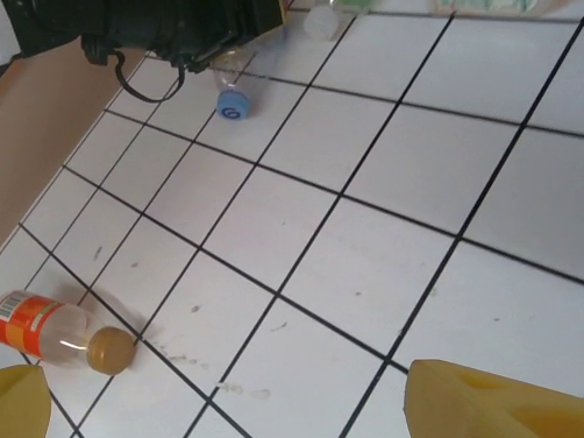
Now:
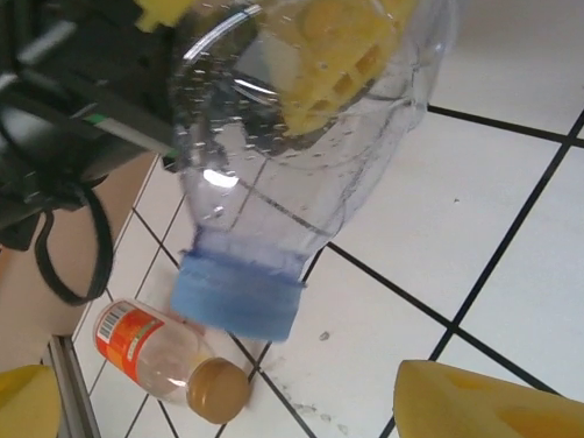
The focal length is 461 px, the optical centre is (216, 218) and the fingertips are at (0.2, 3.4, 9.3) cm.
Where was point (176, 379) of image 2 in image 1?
[76, 344]
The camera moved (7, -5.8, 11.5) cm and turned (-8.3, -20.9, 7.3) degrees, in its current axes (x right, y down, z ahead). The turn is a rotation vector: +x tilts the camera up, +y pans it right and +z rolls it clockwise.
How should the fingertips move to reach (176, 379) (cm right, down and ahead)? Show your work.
In image 1: (76, 344)
Lens distortion: small
With the camera's turn undone = (76, 344) rotated by (8.3, 20.9, -7.3) degrees = (261, 276)
Parallax in y = 276 - 379 = -103 px
Pixels from centre = 276 - 218 = 58 px
Depth = (focal length · move down - pixels from centre · move ahead) / parallax = (461 · (-5.8) - 58 · 11.5) / (-103) = (-2673.8 - 667) / (-103) = -3340.8 / (-103) = 32.4 cm
Right of the camera = (x - centre x) · depth / focal length = (176 - 216) · 32.4 / 461 = -2.8 cm
Down from the camera = (y - centre y) · depth / focal length = (379 - 218) · 32.4 / 461 = 11.3 cm
Offset = (right, down, depth) - fingertips = (-2.8, 11.3, 32.4) - (0.2, 3.4, 9.3) = (-3.0, 7.9, 23.1) cm
Between the fingers? no
